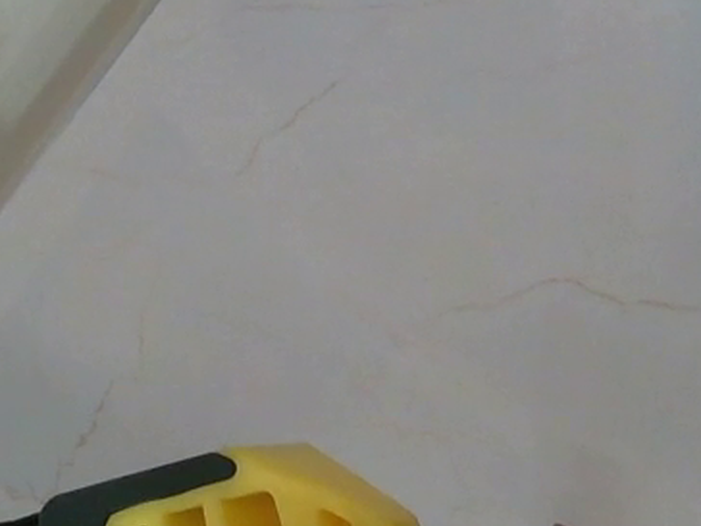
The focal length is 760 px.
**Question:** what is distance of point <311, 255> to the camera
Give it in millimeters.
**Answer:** 463 millimeters.

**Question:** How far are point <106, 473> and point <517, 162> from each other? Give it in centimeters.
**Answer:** 30.3 centimeters.

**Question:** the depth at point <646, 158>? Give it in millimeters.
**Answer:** 418 millimeters.

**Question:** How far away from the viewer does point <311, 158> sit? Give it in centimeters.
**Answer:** 49.9 centimeters.

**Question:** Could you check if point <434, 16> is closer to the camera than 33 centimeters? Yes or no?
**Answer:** No.

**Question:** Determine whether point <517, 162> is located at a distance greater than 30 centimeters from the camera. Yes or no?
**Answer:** Yes.

